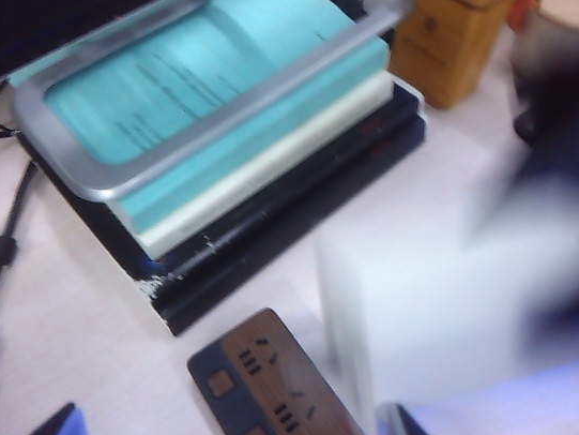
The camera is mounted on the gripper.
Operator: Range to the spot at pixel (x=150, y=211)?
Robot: 32.5 centimetres.
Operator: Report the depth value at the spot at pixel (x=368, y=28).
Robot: 40.3 centimetres.
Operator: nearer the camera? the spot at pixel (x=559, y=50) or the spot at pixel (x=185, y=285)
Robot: The spot at pixel (x=185, y=285).
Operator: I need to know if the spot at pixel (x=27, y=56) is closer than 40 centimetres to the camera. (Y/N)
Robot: Y.
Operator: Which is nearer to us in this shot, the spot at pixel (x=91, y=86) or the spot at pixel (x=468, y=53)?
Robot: The spot at pixel (x=91, y=86).
